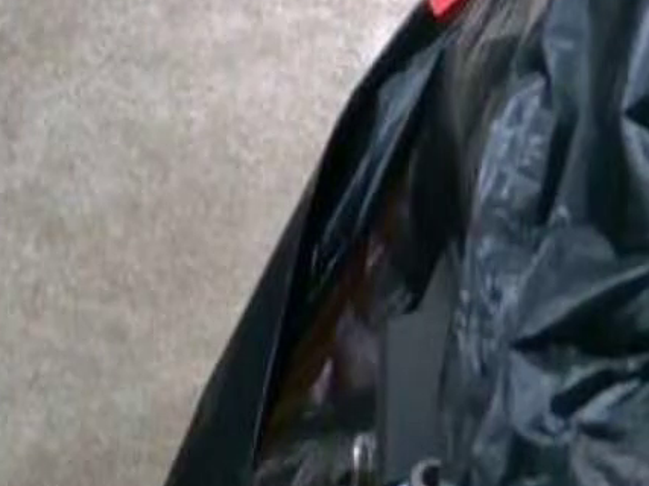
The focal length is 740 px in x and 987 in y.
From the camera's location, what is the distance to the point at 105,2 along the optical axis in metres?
0.712

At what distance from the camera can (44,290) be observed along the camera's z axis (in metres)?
0.553

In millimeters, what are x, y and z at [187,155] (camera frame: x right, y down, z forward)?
(-112, -53, 640)

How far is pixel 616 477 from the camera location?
0.080 metres

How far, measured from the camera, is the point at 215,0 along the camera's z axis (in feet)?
2.432

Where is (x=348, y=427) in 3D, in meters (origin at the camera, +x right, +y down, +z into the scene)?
(0.004, 0.024, 0.129)

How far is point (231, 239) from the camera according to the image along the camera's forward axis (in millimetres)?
606

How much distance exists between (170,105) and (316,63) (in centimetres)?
14.5

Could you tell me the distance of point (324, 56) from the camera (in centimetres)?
73.3

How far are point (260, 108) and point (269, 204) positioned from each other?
8.5 centimetres

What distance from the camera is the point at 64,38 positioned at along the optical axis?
2.227 feet

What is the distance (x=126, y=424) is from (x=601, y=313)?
0.471 m

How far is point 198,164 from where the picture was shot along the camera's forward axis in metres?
0.637

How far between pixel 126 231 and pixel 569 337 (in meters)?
0.540

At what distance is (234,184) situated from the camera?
2.076 ft

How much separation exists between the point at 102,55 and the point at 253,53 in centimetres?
13.2

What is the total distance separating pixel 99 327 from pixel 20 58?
217 mm

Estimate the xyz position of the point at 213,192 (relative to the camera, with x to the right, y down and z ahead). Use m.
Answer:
(-0.089, -0.030, 0.625)
